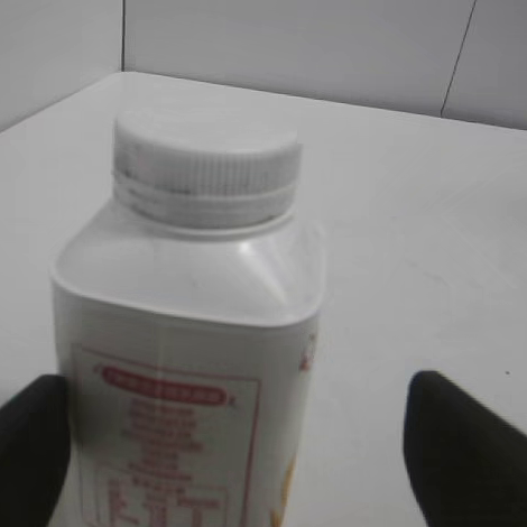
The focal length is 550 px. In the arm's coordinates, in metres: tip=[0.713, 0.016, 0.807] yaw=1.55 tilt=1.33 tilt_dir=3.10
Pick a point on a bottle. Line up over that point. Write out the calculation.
Bottle: pixel (192, 336)
Where the gripper would land: (238, 413)
Offset right in the image ≈ -0.011 m
Offset up in the image ≈ -0.004 m
Image right, in the arm's axes = (cos(yaw), sin(yaw)) = (cos(1.55), sin(1.55)) = (0.021, 1.000)
Image up, in the arm's axes = (-sin(yaw), cos(yaw)) = (-1.000, 0.021)
Move = offset right × image right + offset up × image up = -0.011 × (0.021, 1.000) + (-0.004) × (-1.000, 0.021) = (0.004, -0.011) m
Goal = tip + move = (0.713, 0.016) + (0.004, -0.011) = (0.717, 0.005) m
Length of the move = √(0.004² + (-0.011)²) = 0.012 m
Lined up to begin with (within 0.02 m)? 0.012 < 0.02, so yes
